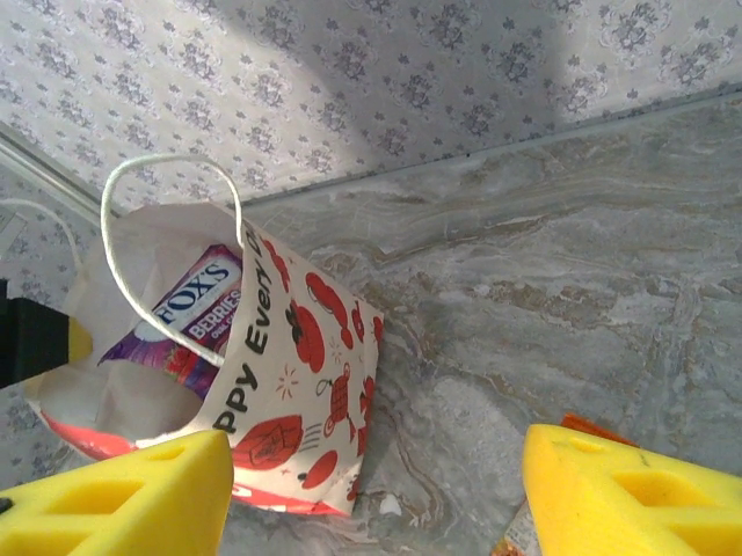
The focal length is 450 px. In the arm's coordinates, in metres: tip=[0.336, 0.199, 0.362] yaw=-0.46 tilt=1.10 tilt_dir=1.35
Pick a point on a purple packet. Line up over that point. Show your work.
Purple packet: pixel (199, 307)
Going straight down, the gripper lands at: (566, 550)
Error right in the picture ≈ -0.204 m
Error up in the picture ≈ 0.157 m
Picture right, in the arm's axes = (cos(yaw), sin(yaw)) = (cos(-0.46), sin(-0.46)) = (0.896, -0.444)
Picture up, in the arm's axes = (-sin(yaw), cos(yaw)) = (0.444, 0.896)
Move = error right × picture right + error up × picture up = -0.204 × (0.896, -0.444) + 0.157 × (0.444, 0.896) = (-0.113, 0.231) m
Target = tip + move = (0.336, 0.199) + (-0.113, 0.231) = (0.223, 0.430) m
Length of the move = √((-0.113)² + 0.231²) = 0.257 m
Lined up already (within 0.02 m)? 0.257 ≥ 0.02, so no
